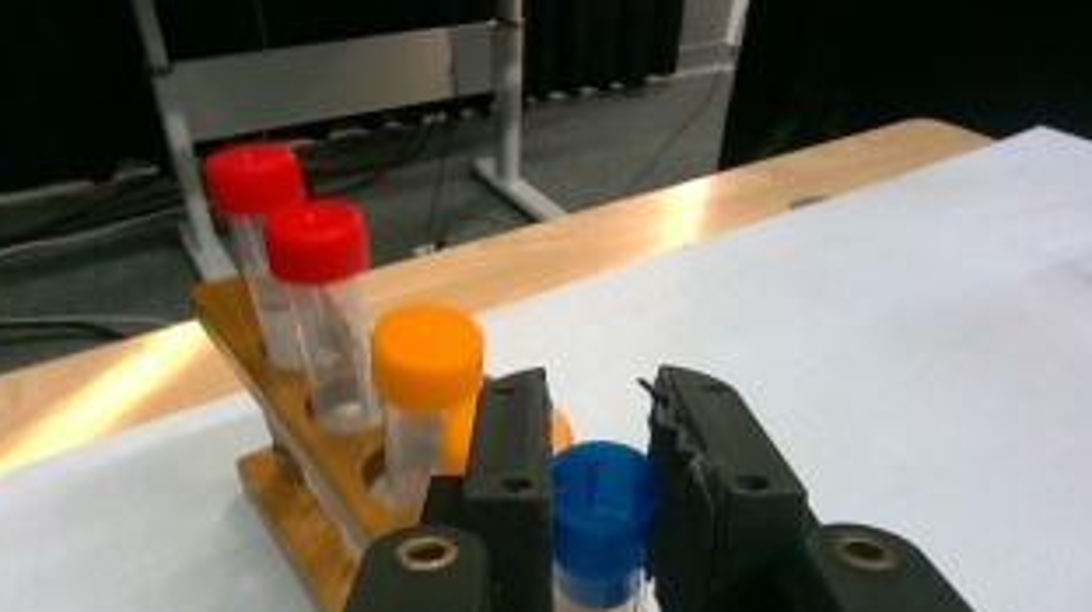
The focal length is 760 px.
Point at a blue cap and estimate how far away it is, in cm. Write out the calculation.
Location: (607, 494)
Endpoints: (607, 442), (607, 606)
Apparent size = 606 - 442 = 164 px
Real size ≈ 2.1 cm
Distance from the camera = focal length · real size / apparent size = 760 · 2.1 / 164 = 9.7 cm
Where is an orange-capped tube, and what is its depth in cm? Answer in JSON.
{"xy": [428, 333], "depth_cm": 14.0}
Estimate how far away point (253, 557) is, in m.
0.260
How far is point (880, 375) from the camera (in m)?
0.350
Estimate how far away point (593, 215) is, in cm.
51.0
